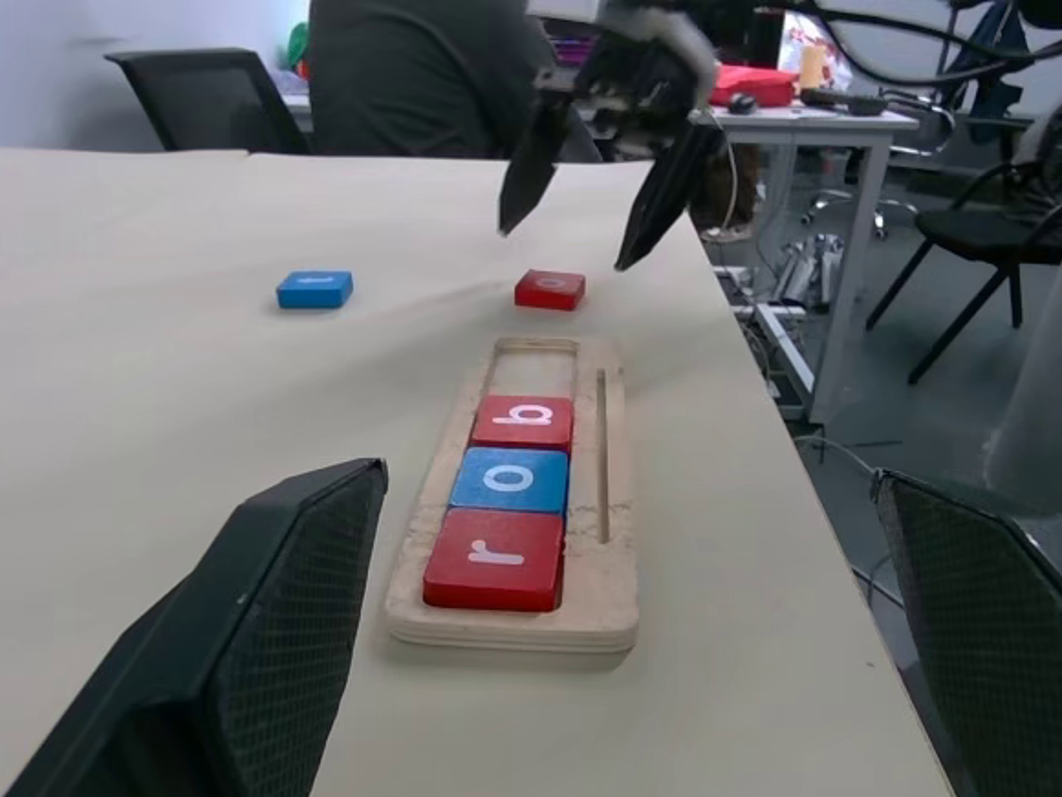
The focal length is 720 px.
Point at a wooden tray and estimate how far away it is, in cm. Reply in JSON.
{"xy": [594, 622], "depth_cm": 16.8}
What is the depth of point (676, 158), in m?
0.315
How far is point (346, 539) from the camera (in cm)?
8.7
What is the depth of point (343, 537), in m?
0.085
